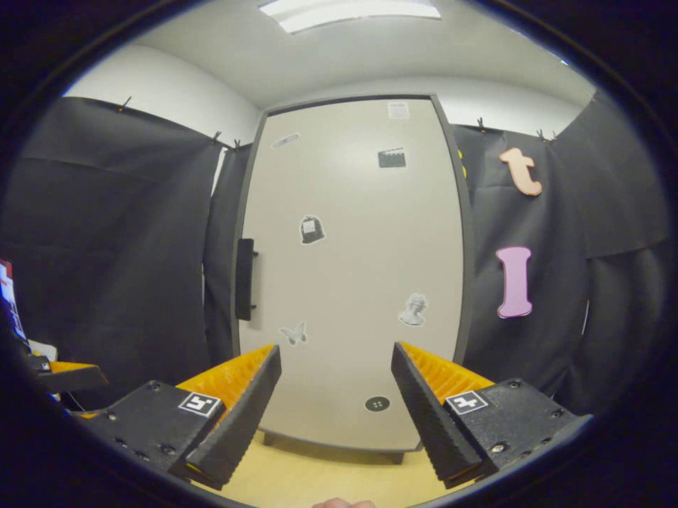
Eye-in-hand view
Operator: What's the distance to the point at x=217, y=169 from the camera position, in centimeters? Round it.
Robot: About 99 centimeters
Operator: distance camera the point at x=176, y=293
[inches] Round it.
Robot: About 29 inches
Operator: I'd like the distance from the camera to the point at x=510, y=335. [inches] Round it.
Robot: About 25 inches
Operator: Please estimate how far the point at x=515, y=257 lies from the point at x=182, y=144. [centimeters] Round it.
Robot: About 152 centimeters
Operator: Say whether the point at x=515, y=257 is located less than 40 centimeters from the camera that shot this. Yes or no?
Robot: No
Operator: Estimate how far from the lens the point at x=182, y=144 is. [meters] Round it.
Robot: About 0.76 meters
